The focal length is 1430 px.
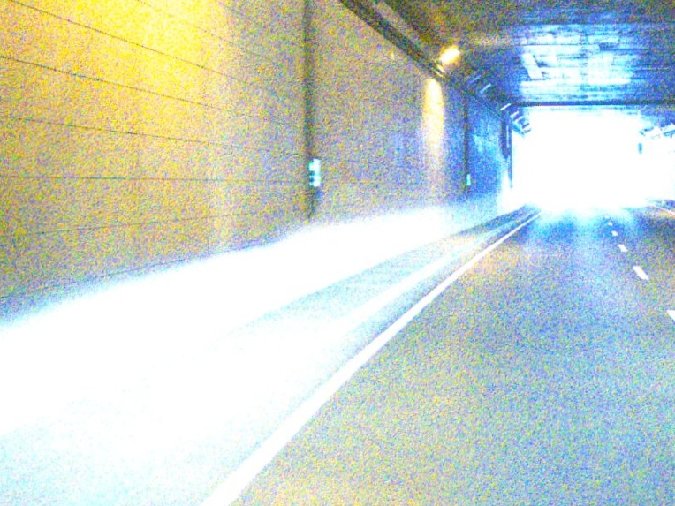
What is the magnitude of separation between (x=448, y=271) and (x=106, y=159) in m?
15.0

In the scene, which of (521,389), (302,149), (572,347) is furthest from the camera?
(302,149)

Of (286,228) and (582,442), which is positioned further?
(286,228)

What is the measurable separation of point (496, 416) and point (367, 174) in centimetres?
1298

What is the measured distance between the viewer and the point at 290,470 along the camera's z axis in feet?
25.1

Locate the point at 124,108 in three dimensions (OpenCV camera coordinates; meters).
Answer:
(-1.41, -0.93, 9.81)

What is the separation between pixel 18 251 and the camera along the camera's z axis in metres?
7.85

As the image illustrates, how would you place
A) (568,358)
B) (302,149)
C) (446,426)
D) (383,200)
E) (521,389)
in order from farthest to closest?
(383,200)
(302,149)
(568,358)
(521,389)
(446,426)

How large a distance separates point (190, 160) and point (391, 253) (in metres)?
13.7

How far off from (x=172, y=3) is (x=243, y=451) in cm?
411

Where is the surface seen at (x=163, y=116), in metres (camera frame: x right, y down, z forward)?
(-1.27, -0.96, 10.74)

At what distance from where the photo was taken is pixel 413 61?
28603mm

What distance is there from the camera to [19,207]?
306 inches

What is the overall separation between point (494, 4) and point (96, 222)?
1796cm

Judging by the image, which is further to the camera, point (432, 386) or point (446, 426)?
point (432, 386)

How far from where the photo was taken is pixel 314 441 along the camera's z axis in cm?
842

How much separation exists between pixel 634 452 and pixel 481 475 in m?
1.02

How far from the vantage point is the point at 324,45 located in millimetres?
18152

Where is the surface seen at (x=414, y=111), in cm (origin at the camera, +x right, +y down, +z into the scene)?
(154, -271, 2863)

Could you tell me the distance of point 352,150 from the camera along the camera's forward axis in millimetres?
20572

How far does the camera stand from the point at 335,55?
19.1 m

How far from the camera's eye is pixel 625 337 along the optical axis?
537 inches
